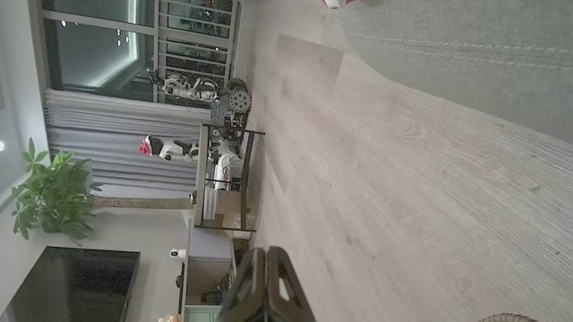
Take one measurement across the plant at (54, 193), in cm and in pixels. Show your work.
Real span ≈ 85.6 cm
Edges: (15, 186), (92, 201)
Span in pixels = √((92 - 15)² + (201 - 186)²) = 78 px
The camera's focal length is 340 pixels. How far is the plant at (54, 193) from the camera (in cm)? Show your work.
Distance = focal length × real span / span in pixels = 340 × 85.6 / 78 = 373.1 cm
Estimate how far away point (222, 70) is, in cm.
389.7
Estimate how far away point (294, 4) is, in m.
1.93
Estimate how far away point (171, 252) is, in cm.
293.6
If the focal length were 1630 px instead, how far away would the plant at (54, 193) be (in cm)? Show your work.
Distance = focal length × real span / span in pixels = 1630 × 85.6 / 78 = 1788.8 cm
